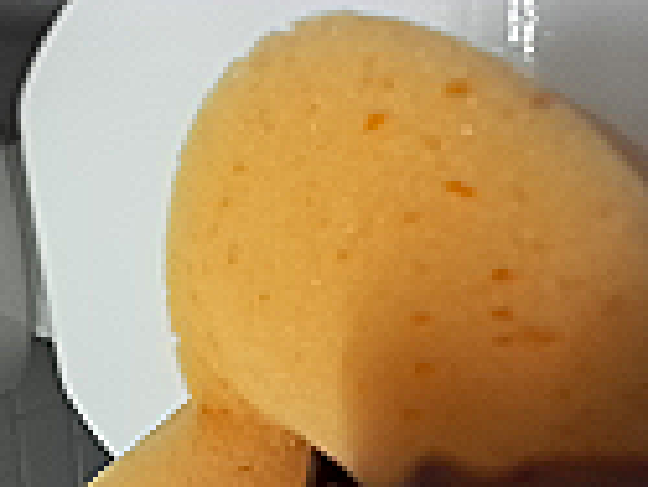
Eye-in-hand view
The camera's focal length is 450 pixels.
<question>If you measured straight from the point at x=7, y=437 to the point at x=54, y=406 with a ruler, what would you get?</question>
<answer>6.9 centimeters</answer>
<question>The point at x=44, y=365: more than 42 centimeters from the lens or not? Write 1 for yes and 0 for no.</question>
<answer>1</answer>
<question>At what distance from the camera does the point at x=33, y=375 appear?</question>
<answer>63.1 centimeters</answer>
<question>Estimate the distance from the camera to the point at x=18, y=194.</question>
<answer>41.4 centimeters</answer>
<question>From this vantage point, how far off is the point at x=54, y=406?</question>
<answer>65.2 centimeters</answer>
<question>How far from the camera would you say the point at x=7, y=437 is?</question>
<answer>60.5 centimeters</answer>
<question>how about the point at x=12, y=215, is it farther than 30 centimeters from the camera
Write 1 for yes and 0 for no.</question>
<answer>1</answer>
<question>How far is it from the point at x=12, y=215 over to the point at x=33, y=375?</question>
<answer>34.1 centimeters</answer>
